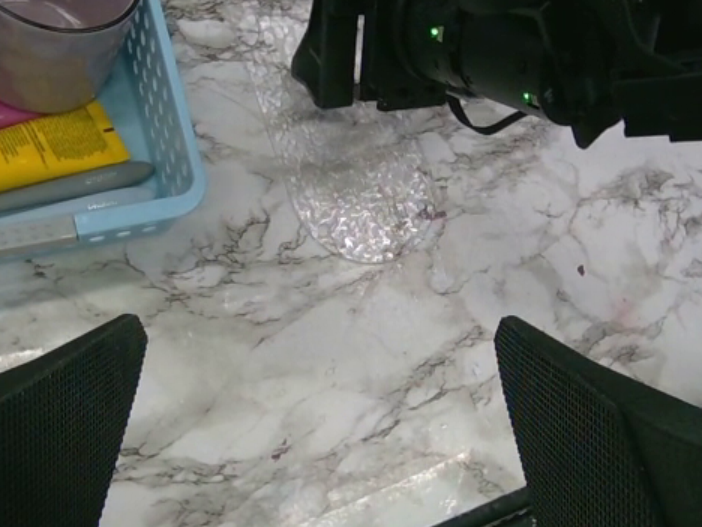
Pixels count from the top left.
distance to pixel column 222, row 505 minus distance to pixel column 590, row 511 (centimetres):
25
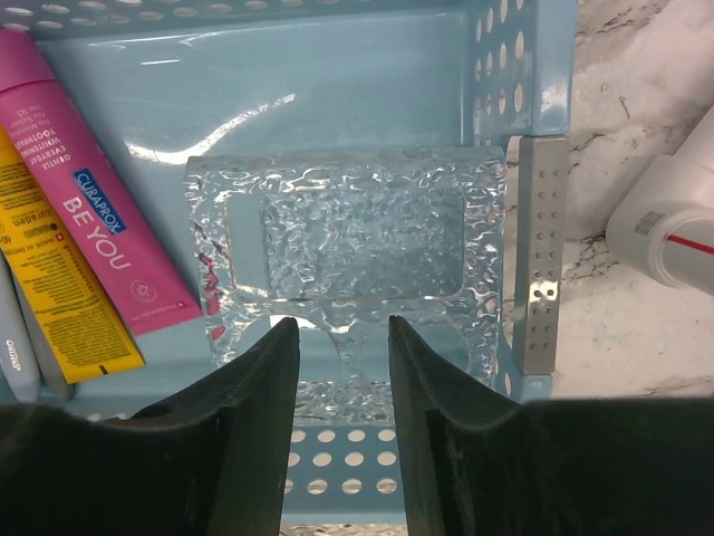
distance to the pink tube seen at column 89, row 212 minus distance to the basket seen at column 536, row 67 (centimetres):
8
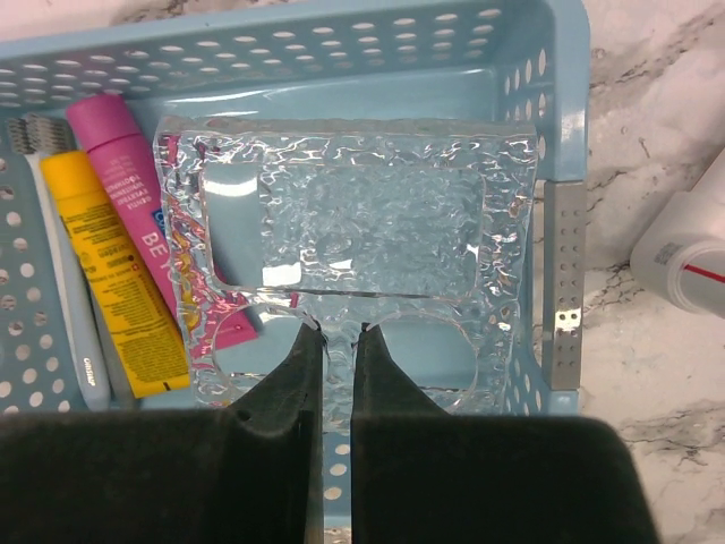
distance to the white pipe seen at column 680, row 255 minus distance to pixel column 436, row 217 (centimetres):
6
